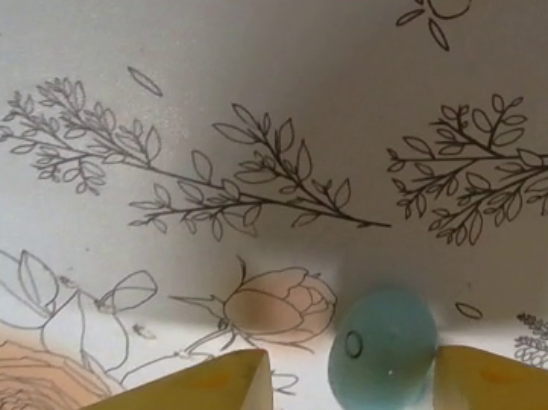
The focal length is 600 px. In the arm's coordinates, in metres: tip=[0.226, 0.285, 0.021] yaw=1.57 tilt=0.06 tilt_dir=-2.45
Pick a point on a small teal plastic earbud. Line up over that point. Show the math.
Small teal plastic earbud: at (383, 350)
Going straight down, the gripper lands at: (353, 364)
Gap right in the picture ≈ 0.005 m
Gap up in the picture ≈ 0.002 m
Picture right, in the arm's axes = (cos(yaw), sin(yaw)) = (cos(1.57), sin(1.57)) = (0.001, 1.000)
Picture up, in the arm's axes = (-sin(yaw), cos(yaw)) = (-1.000, 0.001)
Move = gap right × picture right + gap up × picture up = 0.005 × (0.001, 1.000) + 0.002 × (-1.000, 0.001) = (-0.002, 0.005) m
Goal = tip + move = (0.226, 0.285) + (-0.002, 0.005) = (0.224, 0.290) m
Length of the move = √((-0.002)² + 0.005²) = 0.005 m
Already lined up (within 0.02 m)? 0.005 < 0.02, so yes
